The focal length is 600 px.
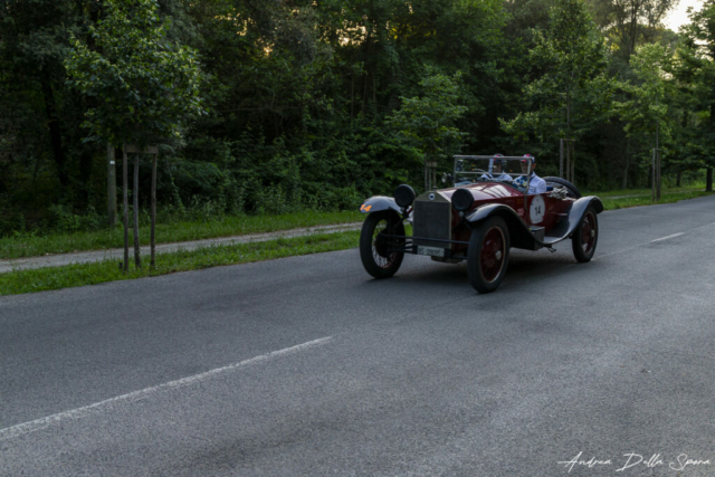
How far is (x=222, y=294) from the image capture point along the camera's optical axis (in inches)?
315

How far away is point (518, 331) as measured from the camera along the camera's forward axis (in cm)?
609

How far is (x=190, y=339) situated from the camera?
5852mm

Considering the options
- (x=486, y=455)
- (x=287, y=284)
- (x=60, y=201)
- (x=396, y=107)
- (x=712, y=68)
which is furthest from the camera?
(x=712, y=68)

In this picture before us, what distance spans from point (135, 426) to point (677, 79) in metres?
44.3

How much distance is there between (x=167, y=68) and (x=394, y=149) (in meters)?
19.1

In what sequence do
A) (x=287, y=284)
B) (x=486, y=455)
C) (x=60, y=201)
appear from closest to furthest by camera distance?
1. (x=486, y=455)
2. (x=287, y=284)
3. (x=60, y=201)

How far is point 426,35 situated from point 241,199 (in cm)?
1792

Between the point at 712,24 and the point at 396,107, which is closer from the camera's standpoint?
the point at 396,107

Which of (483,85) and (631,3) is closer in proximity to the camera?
(483,85)

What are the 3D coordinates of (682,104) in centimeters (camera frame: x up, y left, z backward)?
(871, -2109, -3912)

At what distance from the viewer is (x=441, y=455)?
348 cm

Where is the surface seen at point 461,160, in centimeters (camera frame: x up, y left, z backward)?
(133, -177, -1021)

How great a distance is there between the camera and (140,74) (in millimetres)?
8898

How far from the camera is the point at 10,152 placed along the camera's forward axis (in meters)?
18.0

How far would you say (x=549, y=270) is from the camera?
9.57 m

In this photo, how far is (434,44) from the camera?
32438 mm

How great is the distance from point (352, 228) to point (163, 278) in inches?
318

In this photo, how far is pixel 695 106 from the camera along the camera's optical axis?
1553 inches

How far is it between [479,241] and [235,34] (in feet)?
58.2

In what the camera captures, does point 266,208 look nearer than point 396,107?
Yes

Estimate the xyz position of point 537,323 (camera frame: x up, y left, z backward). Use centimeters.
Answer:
(-90, -191, -639)

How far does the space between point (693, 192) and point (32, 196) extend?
35360 mm
